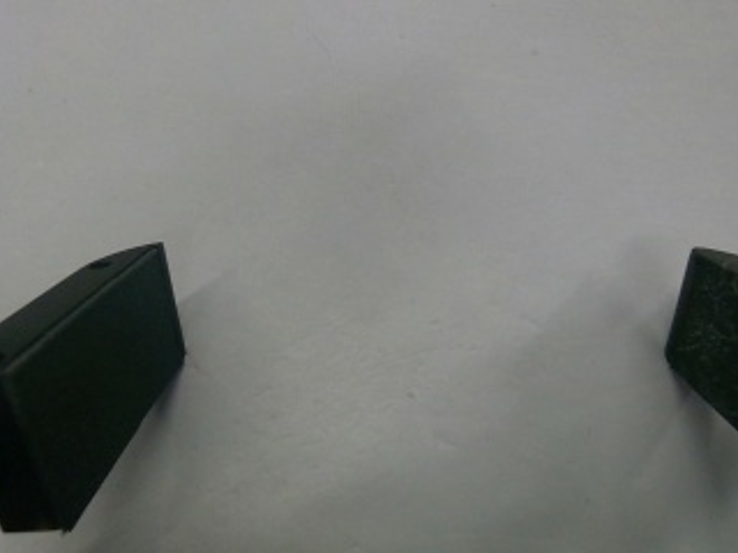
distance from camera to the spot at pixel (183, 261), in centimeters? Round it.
The camera is 13 cm from the spot at pixel (183, 261).
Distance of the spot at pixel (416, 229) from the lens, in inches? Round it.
Close to 5 in.
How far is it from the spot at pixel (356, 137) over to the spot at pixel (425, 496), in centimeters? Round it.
About 10 cm apart.
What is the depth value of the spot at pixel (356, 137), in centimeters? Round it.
That's 14 cm.
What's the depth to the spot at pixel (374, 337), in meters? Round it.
Its depth is about 0.13 m.
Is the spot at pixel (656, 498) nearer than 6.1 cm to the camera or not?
Nope.
